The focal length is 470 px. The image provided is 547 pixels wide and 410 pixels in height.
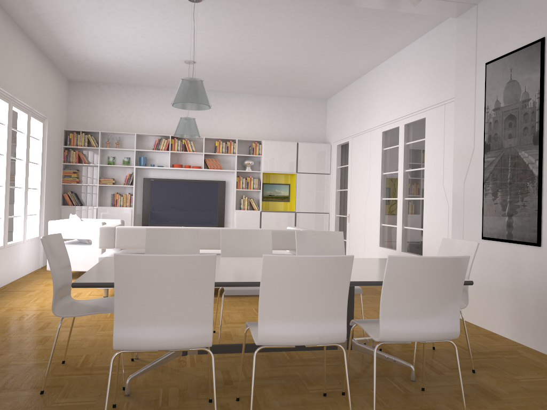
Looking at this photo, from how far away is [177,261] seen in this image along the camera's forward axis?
7.27 ft

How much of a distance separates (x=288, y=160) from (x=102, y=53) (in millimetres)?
4129

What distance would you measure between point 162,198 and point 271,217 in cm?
225

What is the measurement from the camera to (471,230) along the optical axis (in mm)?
4931

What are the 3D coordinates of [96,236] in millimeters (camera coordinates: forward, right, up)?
(6779, -2535, -597)

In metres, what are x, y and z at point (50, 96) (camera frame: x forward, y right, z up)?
(8.10, -3.81, 1.68)

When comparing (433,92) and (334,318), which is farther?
(433,92)

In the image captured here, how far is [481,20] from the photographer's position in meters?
4.89

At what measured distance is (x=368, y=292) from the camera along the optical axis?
6.47 meters

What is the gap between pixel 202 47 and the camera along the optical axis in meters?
7.14

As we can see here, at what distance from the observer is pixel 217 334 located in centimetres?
419

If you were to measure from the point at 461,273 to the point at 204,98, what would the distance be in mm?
3578

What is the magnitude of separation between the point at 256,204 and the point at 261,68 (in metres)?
2.90

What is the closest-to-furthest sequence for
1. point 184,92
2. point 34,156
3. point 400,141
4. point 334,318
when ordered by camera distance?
point 334,318, point 184,92, point 400,141, point 34,156

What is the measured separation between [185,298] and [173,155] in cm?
773

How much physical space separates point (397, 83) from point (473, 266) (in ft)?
10.8

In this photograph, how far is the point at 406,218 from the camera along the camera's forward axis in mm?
6780

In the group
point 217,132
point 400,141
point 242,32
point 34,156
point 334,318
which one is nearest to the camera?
point 334,318

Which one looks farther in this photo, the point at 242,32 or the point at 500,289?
the point at 242,32

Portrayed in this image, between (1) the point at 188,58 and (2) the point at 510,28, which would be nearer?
(2) the point at 510,28

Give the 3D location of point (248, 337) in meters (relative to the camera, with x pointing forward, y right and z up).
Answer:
(4.15, -0.22, -1.25)

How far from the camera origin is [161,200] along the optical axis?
31.5 ft

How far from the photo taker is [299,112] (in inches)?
408
